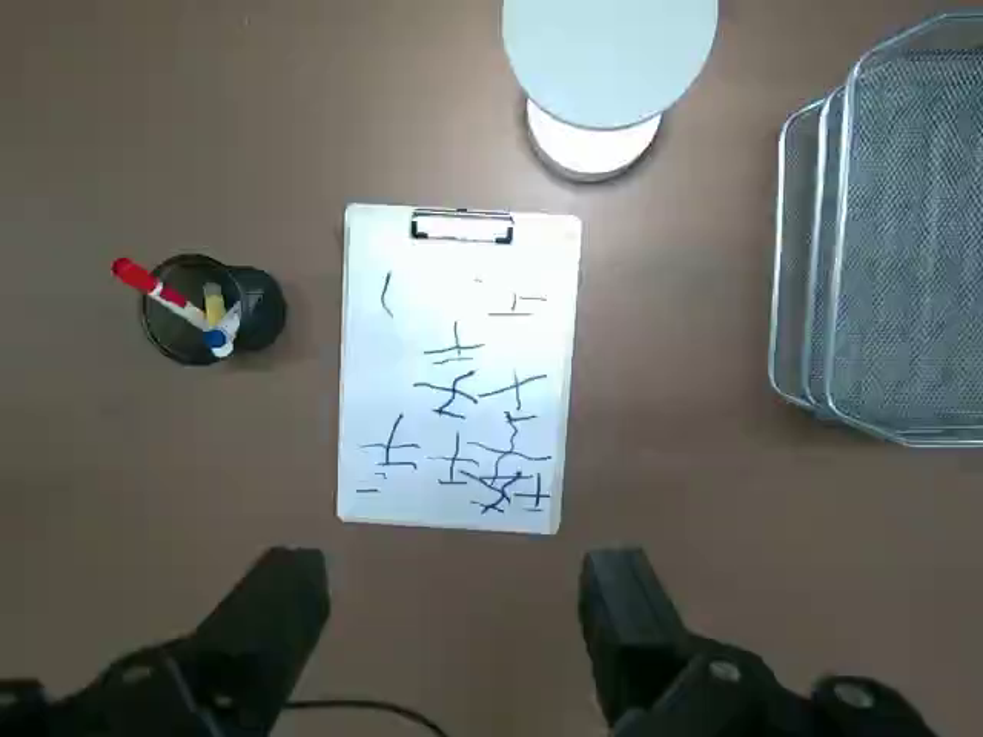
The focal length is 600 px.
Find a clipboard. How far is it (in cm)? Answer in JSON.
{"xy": [458, 318], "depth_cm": 56.7}
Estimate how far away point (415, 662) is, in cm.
61.2
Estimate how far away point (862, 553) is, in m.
0.587
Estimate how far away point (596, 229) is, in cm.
55.6
